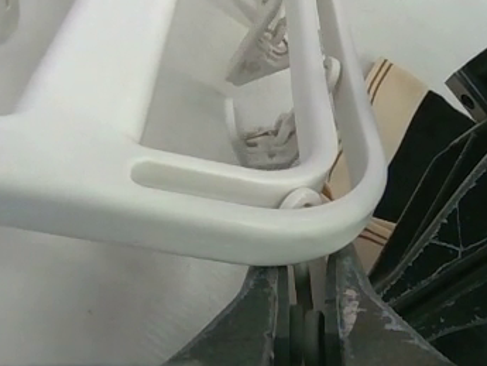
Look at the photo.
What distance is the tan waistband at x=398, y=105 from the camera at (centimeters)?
Maybe 33.3 cm.
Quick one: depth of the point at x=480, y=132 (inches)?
Close to 6.5 in.
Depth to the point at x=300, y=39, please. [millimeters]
That's 181 mm.
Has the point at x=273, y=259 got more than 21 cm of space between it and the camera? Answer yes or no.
No
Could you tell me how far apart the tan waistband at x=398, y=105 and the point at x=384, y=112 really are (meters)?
Looks like 0.013 m.
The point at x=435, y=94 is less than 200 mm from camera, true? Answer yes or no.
No
